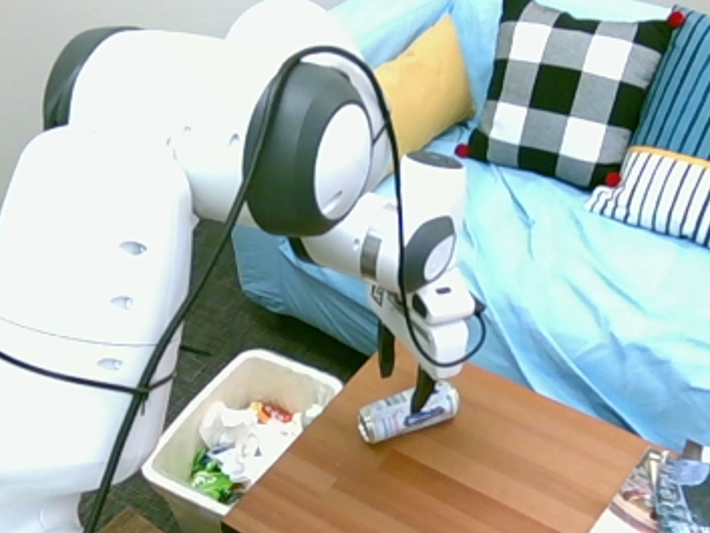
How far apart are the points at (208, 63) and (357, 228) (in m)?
0.395
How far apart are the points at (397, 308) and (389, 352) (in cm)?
9.7
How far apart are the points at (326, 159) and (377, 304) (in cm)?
64.2
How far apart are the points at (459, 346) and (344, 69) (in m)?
0.474
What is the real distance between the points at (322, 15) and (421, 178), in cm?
34.0
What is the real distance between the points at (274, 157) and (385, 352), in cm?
68.0
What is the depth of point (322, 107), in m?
0.457
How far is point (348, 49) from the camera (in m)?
0.558
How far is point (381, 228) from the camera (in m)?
0.855
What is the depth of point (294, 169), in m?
0.456
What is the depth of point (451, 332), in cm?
96.6
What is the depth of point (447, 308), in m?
0.951
